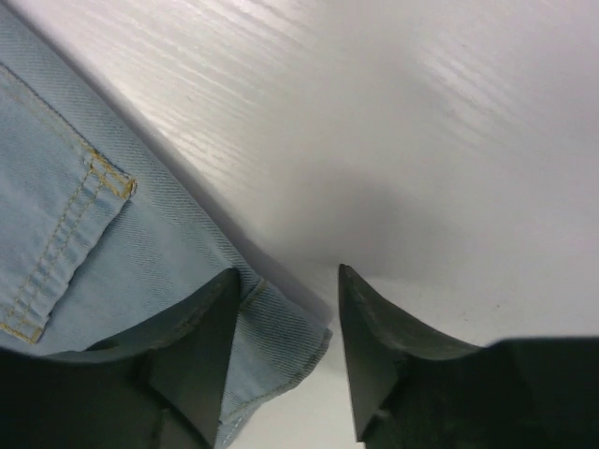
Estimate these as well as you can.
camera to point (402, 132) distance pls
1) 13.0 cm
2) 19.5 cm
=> 1
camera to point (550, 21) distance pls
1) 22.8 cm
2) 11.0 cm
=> 2
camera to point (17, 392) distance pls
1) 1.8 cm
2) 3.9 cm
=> 2
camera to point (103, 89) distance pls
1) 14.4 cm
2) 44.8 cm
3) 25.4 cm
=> 1
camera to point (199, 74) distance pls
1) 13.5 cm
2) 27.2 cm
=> 1
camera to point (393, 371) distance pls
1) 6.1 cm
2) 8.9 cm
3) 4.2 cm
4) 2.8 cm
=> 1
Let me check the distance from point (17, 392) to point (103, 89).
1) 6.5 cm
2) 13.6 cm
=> 2
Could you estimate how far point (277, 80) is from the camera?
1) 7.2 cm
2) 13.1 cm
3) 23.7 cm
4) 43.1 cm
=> 2
